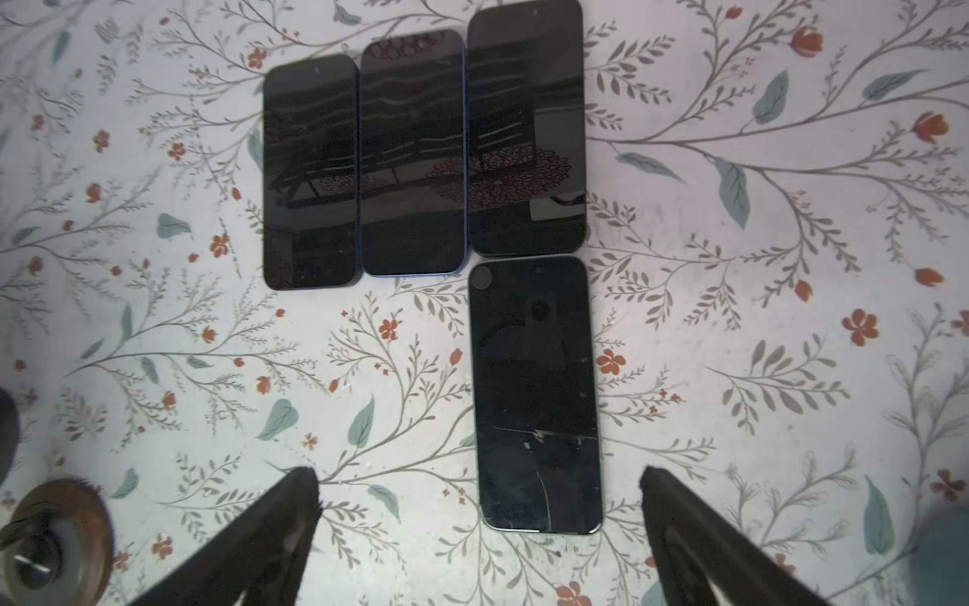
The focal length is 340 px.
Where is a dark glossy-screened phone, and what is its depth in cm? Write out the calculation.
Location: (526, 97)
Endpoints: (468, 128), (584, 127)
Size in the image = sqrt((584 - 468)^2 + (128 - 127)^2) = 116 px
Physical size: about 7.1 cm
Depth = focal length * physical size / size in the image = 340 * 7.1 / 116 = 20.8 cm
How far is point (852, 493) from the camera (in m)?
0.18
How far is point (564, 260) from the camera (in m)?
0.20
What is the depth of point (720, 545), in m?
0.07
